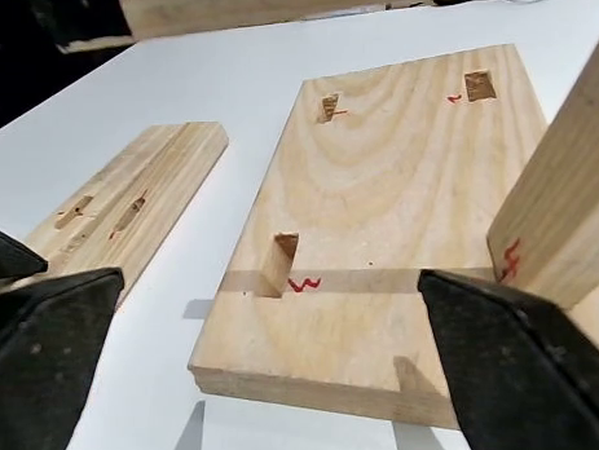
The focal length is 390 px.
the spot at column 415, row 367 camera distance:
4.7 in.
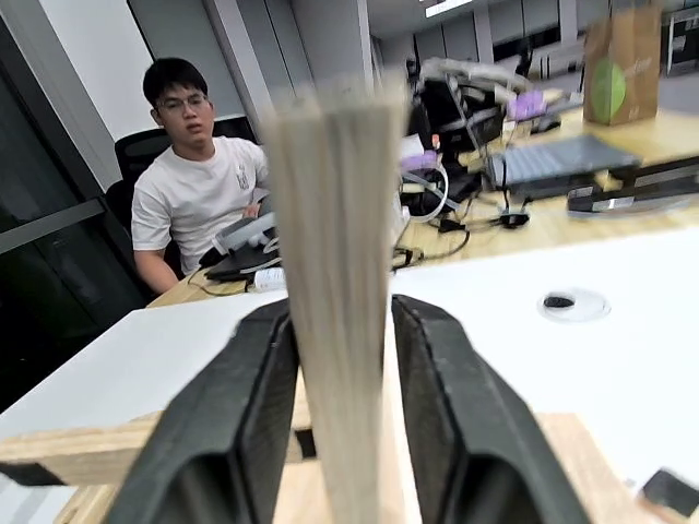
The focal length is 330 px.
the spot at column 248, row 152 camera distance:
51.6 in.
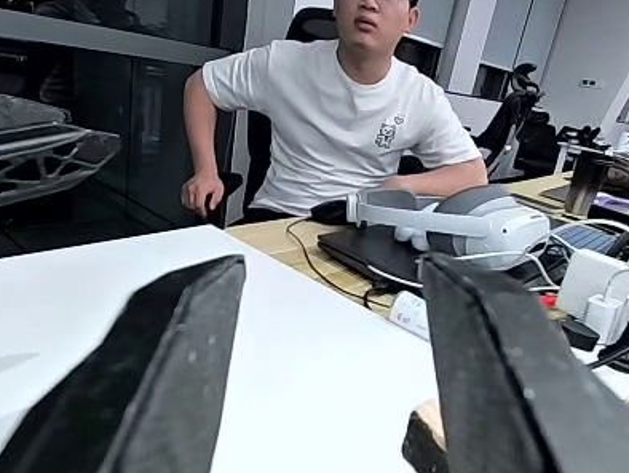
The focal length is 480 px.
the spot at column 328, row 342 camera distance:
18.3 in.
